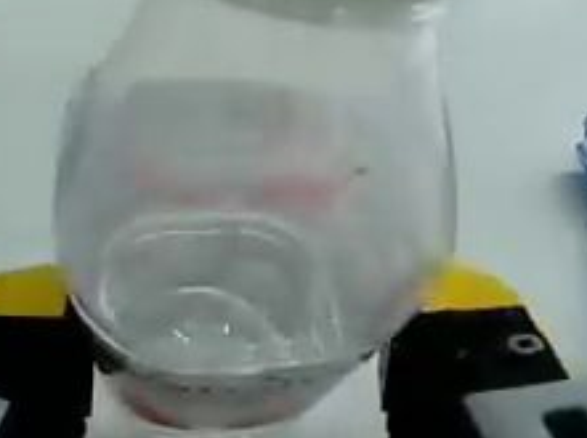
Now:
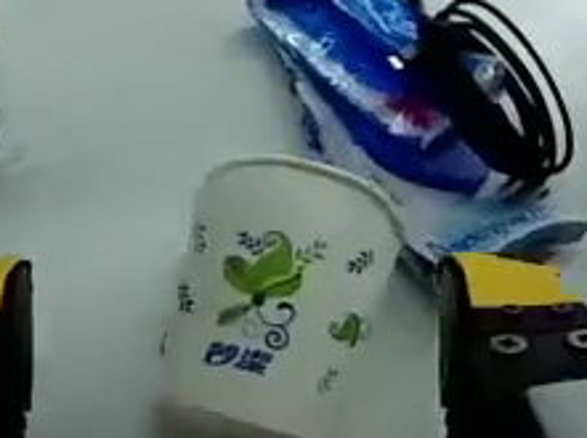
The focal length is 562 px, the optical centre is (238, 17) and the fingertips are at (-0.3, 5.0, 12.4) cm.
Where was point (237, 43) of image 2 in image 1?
[558, 192]
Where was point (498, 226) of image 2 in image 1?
out of view
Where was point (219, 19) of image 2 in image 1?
[540, 156]
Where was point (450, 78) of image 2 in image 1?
out of view
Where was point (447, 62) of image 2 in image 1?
out of view
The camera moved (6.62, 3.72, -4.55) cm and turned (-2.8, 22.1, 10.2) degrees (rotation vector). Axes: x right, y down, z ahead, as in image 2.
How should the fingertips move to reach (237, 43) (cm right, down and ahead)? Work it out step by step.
In image 1: (558, 192)
Lens distortion: too large to triangulate
Estimated depth ≈ 31.5 cm
Right of the camera = (x - centre x) · depth / focal length = (237 - 238) · 31.5 / 562 = -0.1 cm
Down from the camera = (y - centre y) · depth / focal length = (43 - 17) · 31.5 / 562 = 1.5 cm
Offset = (right, down, depth) - fingertips = (-0.1, 1.5, 31.5) - (-0.3, 5.0, 12.4) = (0.2, -3.5, 19.1) cm
Between the fingers? no
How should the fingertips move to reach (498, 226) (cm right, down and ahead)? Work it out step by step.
In image 1: out of view, so can't triangulate
Estimated depth ≈ 21.7 cm
Right of the camera ≈ 11.5 cm
Down from the camera ≈ 9.3 cm
Offset = (right, down, depth) - fingertips = (11.5, 9.3, 21.7) - (-0.3, 5.0, 12.4) = (11.8, 4.3, 9.3) cm
Between the fingers? no
